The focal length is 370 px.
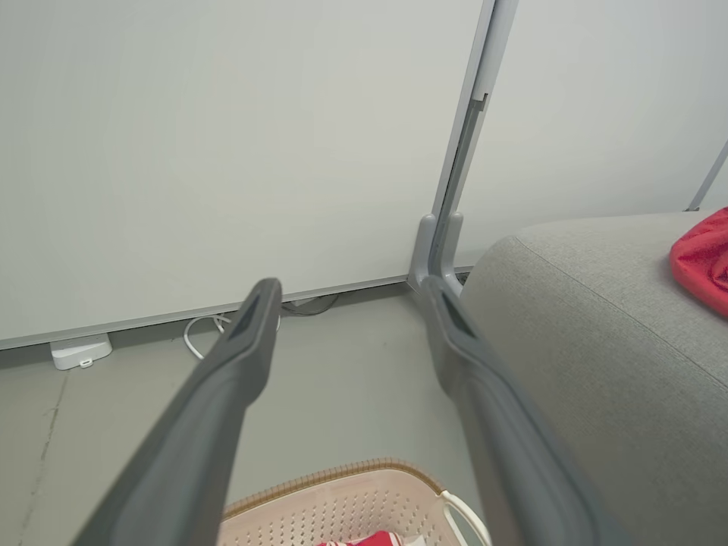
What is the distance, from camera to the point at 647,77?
87.0cm

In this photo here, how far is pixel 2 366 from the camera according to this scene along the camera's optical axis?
2.109 feet

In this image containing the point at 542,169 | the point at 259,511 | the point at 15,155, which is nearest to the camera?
the point at 259,511

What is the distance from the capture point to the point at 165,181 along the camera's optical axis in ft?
1.878

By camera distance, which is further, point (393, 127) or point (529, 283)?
point (393, 127)

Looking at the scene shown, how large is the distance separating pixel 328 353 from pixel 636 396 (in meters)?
0.534

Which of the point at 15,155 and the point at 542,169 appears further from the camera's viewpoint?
the point at 542,169

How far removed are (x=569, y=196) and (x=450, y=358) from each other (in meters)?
1.100

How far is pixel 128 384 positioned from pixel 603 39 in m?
1.168

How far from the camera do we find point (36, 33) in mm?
416

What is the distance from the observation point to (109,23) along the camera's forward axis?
17.34 inches

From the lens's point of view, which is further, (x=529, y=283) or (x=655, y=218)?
(x=655, y=218)

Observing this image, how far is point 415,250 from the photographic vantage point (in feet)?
2.902

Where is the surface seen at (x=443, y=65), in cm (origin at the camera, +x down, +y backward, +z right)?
(-37.7, -65.5, 14.5)

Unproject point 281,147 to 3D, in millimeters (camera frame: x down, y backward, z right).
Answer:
(-213, -618, -139)

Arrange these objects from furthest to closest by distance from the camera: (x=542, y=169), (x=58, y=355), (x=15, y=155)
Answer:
(x=542, y=169) → (x=58, y=355) → (x=15, y=155)

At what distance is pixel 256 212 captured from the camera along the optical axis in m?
0.664

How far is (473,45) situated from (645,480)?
2.300 ft

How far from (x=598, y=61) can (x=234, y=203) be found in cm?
83.2

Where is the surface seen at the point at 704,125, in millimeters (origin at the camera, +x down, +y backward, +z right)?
(-453, -1078, 1049)

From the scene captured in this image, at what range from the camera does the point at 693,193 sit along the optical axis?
127.4 centimetres

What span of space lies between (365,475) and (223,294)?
0.454 m

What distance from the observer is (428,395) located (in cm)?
71.4
